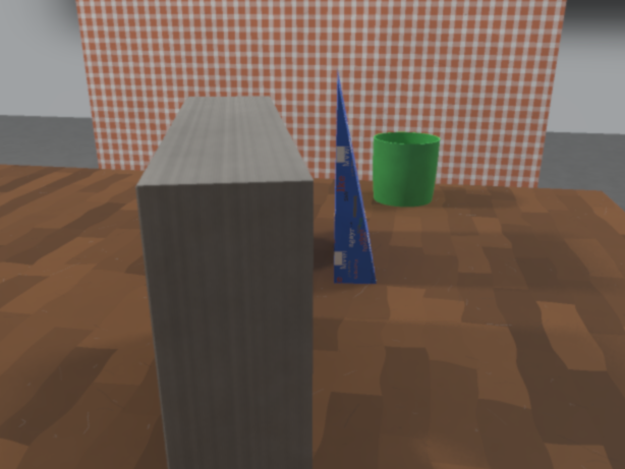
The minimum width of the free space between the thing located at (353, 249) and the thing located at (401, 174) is 0.068m.
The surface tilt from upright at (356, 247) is 0°.
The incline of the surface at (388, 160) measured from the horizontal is 89°.
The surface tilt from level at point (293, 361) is 90°.
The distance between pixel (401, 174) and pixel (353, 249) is 0.159m.
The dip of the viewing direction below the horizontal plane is 20°.
